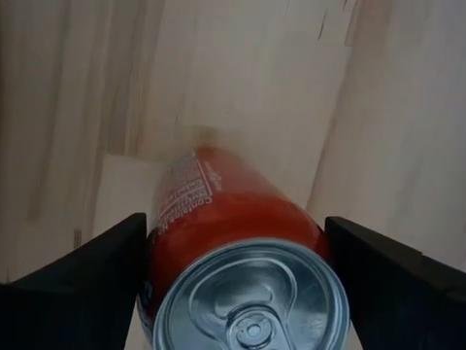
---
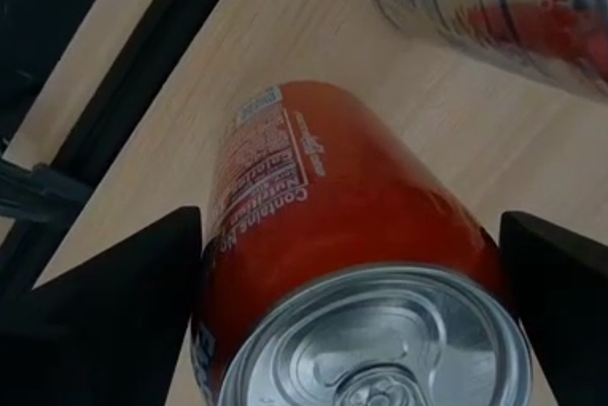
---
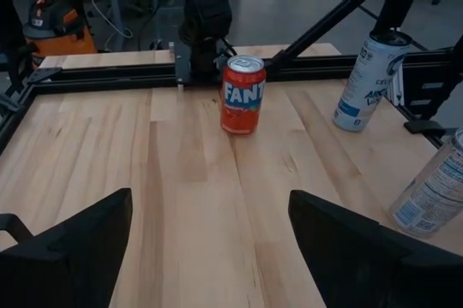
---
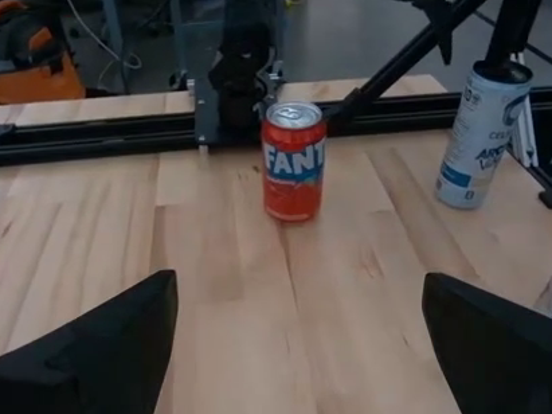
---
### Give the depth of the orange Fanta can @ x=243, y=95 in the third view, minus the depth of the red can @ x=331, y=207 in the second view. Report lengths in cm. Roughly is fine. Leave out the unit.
33

